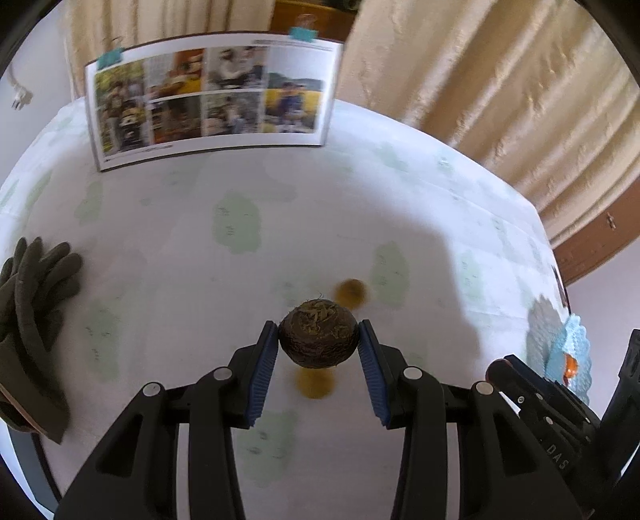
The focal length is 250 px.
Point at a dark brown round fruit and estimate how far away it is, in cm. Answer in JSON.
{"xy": [319, 335], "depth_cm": 10.7}
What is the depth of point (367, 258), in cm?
23.5
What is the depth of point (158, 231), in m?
0.19
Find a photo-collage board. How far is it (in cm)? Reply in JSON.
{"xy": [174, 96], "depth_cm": 18.2}
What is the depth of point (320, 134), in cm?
27.9
